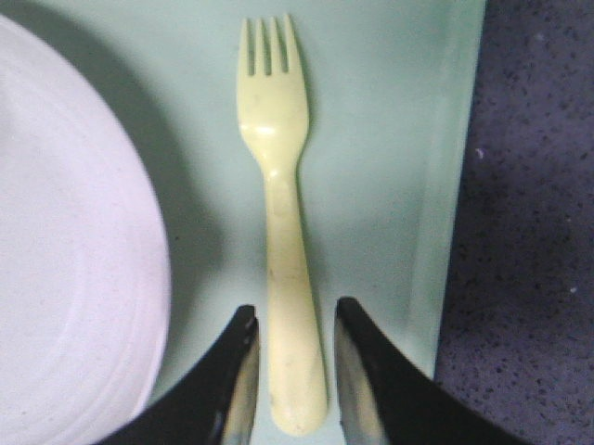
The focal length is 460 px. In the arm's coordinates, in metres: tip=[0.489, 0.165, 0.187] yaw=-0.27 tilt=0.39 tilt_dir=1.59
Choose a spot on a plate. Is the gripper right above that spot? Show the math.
Plate: pixel (85, 263)
Where the gripper would land: (322, 295)
Error right in the image ≈ -0.090 m
Error up in the image ≈ 0.014 m
Image right, in the arm's axes = (cos(yaw), sin(yaw)) = (cos(-0.27), sin(-0.27)) = (0.964, -0.267)
Image up, in the arm's axes = (-sin(yaw), cos(yaw)) = (0.267, 0.964)
Move = error right × image right + error up × image up = -0.090 × (0.964, -0.267) + 0.014 × (0.267, 0.964) = (-0.083, 0.038) m
Goal = tip + move = (0.489, 0.165) + (-0.083, 0.038) = (0.406, 0.203) m
Distance to move = √((-0.083)² + 0.038²) = 0.091 m
Lined up (within 0.02 m)? 0.091 ≥ 0.02, so no
